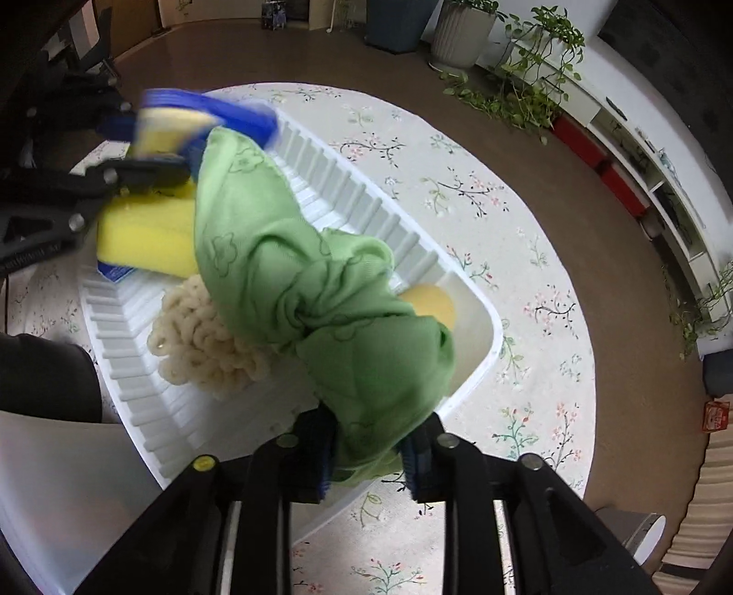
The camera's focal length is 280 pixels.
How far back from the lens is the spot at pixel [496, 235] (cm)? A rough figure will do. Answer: 19
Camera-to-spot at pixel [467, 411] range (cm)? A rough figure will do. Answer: 15
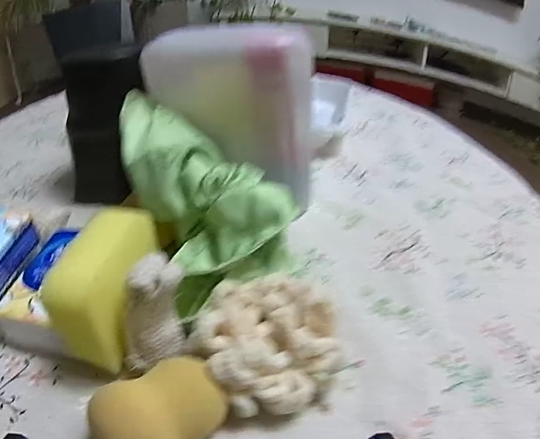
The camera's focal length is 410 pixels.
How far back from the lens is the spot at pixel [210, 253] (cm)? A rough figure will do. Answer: 20
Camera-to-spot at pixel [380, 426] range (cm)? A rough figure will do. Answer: 16
